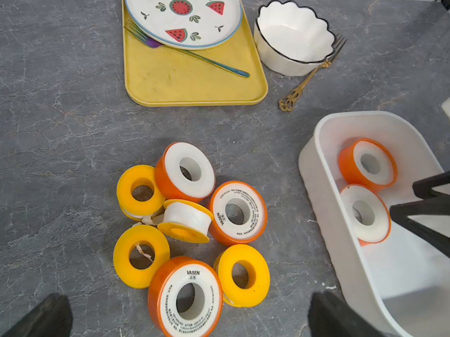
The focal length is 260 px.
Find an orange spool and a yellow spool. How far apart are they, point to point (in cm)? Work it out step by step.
Orange spool: at (187, 327), depth: about 24.7 cm
Yellow spool: at (142, 234), depth: about 28.2 cm
Gap across the image: about 8.6 cm
Depth gap = 28.2 - 24.7 = 3.5 cm
Distance = sqrt(gap across the image^2 + depth gap^2) = sqrt(8.6^2 + 3.5^2) = 9.3 cm
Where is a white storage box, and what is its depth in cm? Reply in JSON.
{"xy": [417, 296], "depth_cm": 31.9}
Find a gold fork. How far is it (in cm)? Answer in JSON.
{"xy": [286, 102], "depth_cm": 42.2}
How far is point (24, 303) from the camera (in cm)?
25.9
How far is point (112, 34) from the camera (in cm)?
43.0
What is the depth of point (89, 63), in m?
0.398
